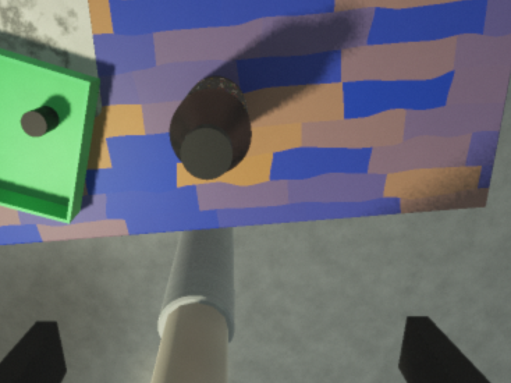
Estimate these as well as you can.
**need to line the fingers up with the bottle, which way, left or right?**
left

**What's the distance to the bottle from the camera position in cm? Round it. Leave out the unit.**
24

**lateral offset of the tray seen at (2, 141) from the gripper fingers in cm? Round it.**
left: 22

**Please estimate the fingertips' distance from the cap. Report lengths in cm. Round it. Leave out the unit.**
35

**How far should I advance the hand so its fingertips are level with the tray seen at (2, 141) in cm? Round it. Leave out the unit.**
34

